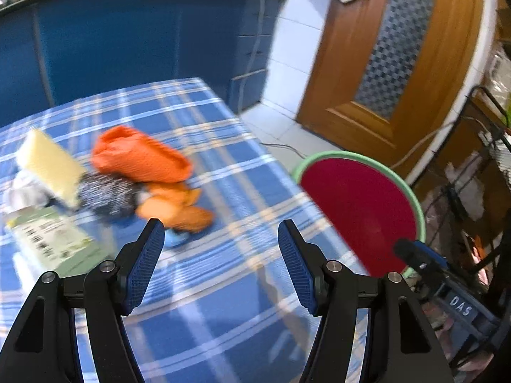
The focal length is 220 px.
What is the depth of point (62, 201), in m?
0.174
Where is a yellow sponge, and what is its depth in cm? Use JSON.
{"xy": [39, 155], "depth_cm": 15.5}
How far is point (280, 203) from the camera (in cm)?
22.3
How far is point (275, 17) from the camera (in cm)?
104.9
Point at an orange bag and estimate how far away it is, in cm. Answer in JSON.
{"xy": [126, 151], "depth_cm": 16.1}
